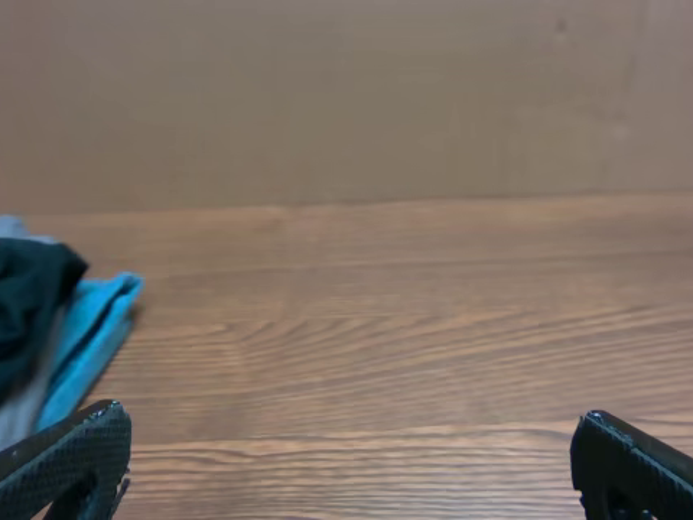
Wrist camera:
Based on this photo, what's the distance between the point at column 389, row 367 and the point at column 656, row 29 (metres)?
Just about 0.521 metres.
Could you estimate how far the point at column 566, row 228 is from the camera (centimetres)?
Roughly 54.2 centimetres from the viewpoint.
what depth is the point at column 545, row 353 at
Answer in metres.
The camera is 0.360 metres from the point at column 545, row 353.
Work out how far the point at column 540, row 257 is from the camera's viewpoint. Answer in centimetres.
Looks like 48.7 centimetres.
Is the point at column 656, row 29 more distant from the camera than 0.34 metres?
yes
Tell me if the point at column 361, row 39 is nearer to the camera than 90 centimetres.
yes
